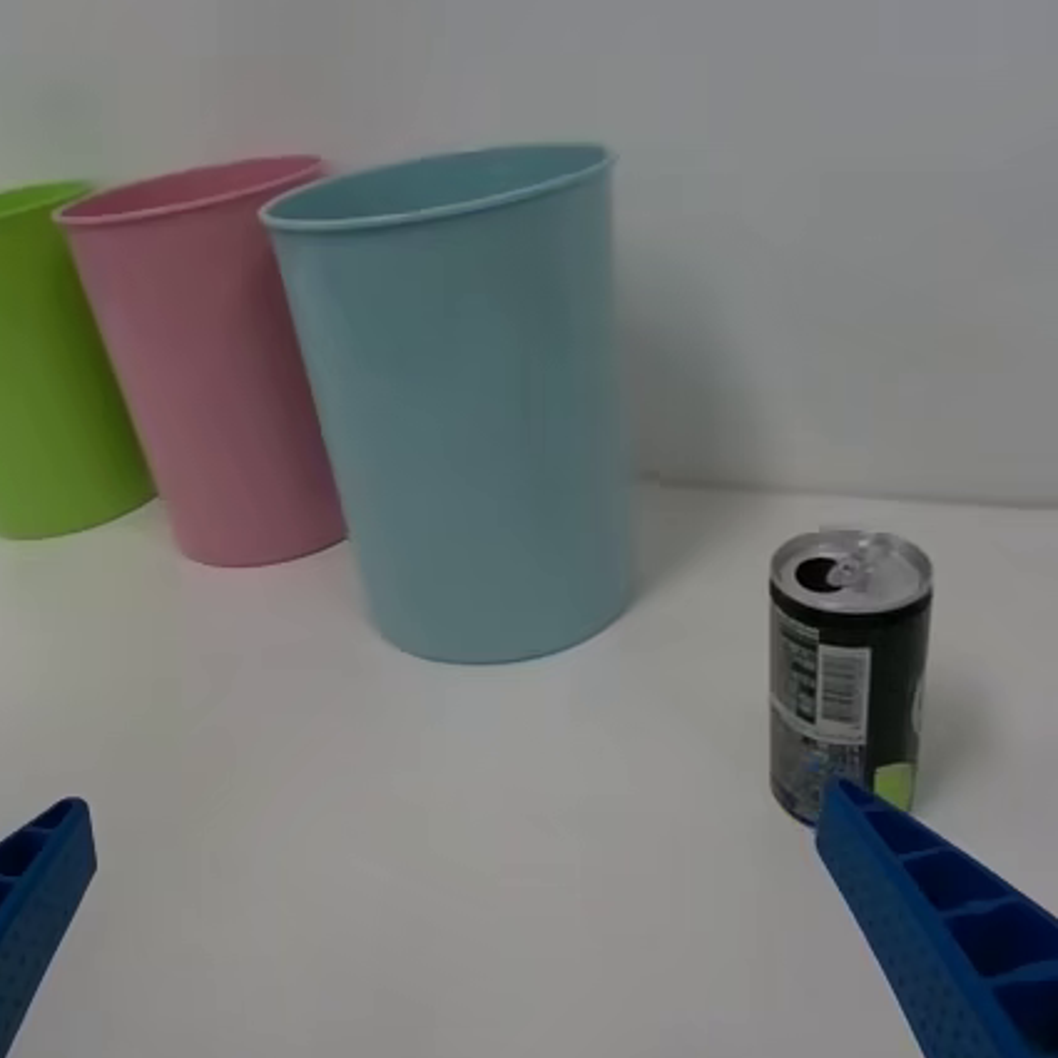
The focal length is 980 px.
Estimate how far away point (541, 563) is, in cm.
46.5
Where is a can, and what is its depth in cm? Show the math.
Position in the image: (847, 628)
Endpoints: (772, 675), (922, 675)
Span in the image = 922 − 772 = 150 px
True span ≈ 4.8 cm
Depth = focal length × true span ÷ span in the image = 980 × 4.8 ÷ 150 = 31.4 cm
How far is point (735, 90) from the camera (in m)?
0.502
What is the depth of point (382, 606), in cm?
50.5
